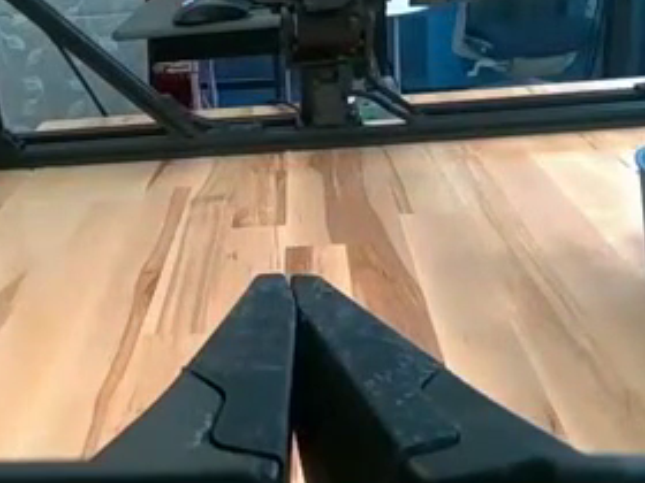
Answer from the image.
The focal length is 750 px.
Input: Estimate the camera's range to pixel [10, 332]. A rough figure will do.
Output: It's 46 cm away.
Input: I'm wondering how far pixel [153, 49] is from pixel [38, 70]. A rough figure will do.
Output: Around 110 cm, point to point.
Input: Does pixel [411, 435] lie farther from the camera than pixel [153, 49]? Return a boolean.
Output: False
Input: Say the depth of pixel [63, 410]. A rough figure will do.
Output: Pixel [63, 410] sits about 39 cm away.
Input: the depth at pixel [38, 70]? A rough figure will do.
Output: Estimated at 209 cm.
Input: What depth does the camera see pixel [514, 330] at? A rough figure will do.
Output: It's roughly 45 cm from the lens.
